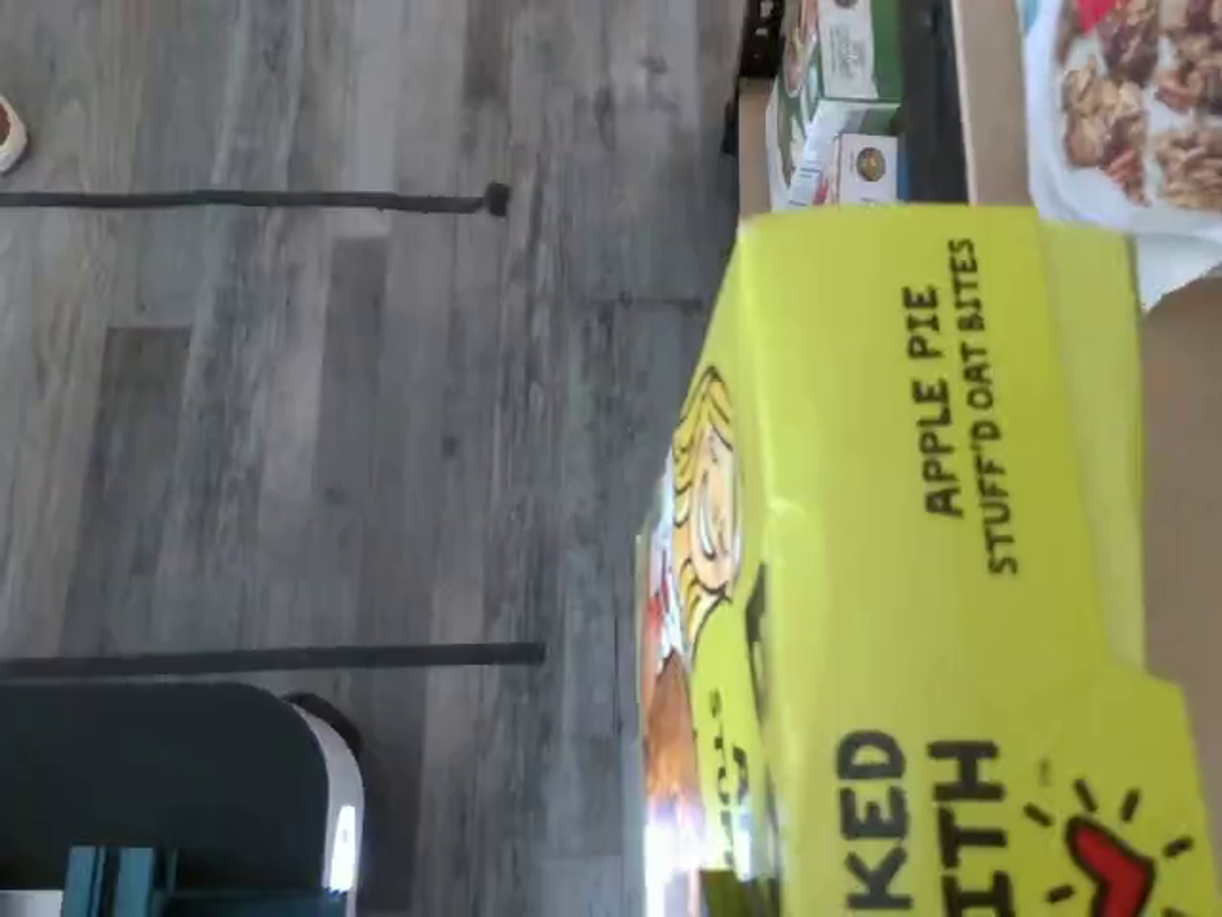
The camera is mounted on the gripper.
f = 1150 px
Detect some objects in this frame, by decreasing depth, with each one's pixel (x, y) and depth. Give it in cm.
- green and white box: [841, 71], 87.8 cm
- plastic pecan package: [1123, 98], 29.8 cm

